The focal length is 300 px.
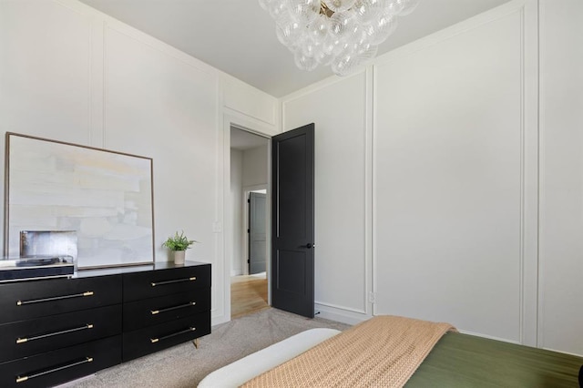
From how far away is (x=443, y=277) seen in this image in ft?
9.32

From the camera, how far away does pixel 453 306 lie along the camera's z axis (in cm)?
278

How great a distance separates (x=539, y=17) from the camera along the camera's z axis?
2436mm

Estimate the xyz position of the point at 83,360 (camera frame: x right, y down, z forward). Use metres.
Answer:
(-1.40, 1.12, 2.04)

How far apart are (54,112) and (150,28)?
1206mm

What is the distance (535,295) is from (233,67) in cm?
371

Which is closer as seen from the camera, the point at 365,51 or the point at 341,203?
the point at 365,51

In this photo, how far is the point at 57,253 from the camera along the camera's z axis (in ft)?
7.46

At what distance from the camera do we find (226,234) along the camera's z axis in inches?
145

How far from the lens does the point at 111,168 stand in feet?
8.78

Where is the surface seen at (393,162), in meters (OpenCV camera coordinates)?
(1.10, -0.34, 3.22)

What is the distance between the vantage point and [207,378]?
1.36m

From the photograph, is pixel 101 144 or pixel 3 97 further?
pixel 101 144

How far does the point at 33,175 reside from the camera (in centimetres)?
225

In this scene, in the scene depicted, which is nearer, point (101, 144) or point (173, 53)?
point (101, 144)

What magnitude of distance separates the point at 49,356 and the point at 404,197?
3.13 m

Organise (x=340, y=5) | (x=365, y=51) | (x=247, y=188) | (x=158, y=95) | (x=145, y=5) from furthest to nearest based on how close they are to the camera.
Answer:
(x=247, y=188), (x=158, y=95), (x=145, y=5), (x=365, y=51), (x=340, y=5)

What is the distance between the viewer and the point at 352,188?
3.55 meters

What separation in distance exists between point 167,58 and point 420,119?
2.70m

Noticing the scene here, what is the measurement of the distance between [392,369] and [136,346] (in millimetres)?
1987

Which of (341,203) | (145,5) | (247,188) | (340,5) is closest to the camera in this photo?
(340,5)

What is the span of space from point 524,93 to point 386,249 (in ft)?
6.04

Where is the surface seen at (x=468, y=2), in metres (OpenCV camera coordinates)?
(1.52, -1.65, 2.59)
